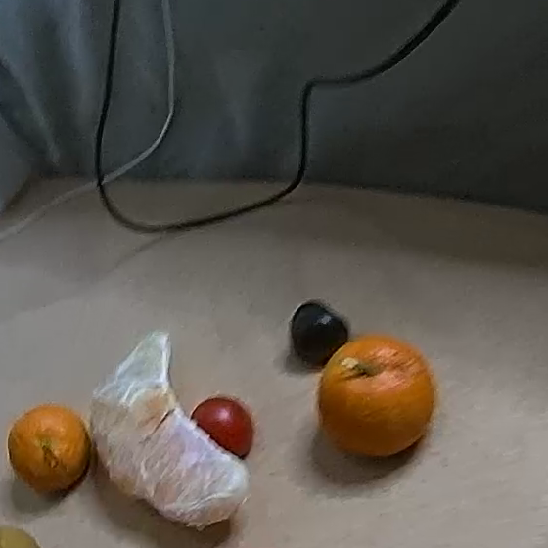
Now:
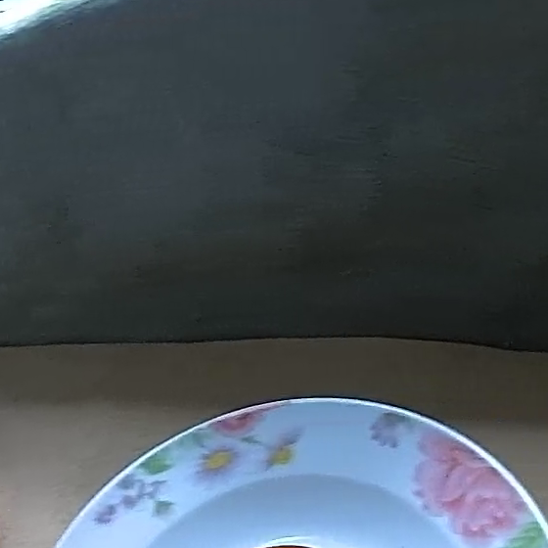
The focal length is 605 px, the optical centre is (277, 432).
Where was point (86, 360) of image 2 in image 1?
[511, 223]
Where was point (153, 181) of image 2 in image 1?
out of view
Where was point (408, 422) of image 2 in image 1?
out of view
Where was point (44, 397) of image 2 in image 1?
[463, 254]
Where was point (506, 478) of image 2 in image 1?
out of view
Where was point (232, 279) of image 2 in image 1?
out of view
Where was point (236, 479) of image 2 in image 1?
out of view
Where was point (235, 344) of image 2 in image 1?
out of view
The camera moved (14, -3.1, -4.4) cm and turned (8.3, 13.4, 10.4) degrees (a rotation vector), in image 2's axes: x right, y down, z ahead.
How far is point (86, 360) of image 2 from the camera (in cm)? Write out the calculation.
Match in image 1: (511, 223)
Lens distortion: too large to triangulate
Depth ≈ 33.3 cm
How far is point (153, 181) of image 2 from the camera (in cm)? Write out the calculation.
Match in image 1: out of view, so can't triangulate
Depth ≈ 24.1 cm
